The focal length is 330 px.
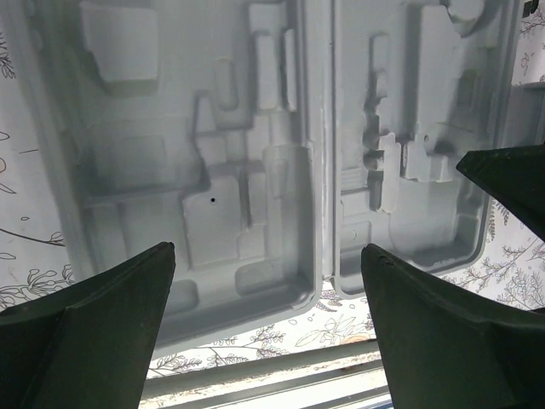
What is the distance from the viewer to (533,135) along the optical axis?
0.202 metres

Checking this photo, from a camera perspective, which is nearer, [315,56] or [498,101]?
[315,56]

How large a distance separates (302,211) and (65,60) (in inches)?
5.25

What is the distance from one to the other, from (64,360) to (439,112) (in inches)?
8.76

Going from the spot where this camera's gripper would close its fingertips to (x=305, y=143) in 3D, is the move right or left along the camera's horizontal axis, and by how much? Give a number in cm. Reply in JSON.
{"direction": "right", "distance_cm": 2.0}

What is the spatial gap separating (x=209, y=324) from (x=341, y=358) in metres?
0.124

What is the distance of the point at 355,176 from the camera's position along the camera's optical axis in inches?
8.08

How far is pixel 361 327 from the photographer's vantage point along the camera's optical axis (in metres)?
0.250

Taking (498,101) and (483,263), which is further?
(483,263)

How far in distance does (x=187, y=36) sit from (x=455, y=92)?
165mm

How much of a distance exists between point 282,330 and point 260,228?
0.252 ft

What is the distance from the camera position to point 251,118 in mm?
174

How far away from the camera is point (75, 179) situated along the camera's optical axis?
0.148 metres

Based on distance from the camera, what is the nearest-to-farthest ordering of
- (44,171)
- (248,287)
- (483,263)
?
(44,171)
(248,287)
(483,263)

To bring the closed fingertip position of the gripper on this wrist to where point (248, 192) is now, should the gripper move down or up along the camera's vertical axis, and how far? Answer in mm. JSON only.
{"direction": "up", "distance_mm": 28}

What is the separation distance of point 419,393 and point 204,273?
12.5cm

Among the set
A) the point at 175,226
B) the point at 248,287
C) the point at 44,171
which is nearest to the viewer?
the point at 44,171

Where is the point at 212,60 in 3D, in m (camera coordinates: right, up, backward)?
(-0.030, 0.071, -0.159)

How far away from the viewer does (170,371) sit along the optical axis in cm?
19.8

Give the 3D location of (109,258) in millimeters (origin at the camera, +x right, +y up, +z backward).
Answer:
(-83, -25, -166)

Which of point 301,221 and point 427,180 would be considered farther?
point 427,180

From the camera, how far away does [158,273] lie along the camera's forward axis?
5.12 inches

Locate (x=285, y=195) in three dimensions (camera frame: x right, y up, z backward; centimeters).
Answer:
(0.6, 0.8, -19.3)

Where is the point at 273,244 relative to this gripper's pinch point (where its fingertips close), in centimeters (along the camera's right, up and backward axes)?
(0.3, -0.2, -5.0)

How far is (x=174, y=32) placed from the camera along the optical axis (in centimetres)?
14.9

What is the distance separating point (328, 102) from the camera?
0.180 m

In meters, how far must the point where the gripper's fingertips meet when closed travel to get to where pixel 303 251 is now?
0.048
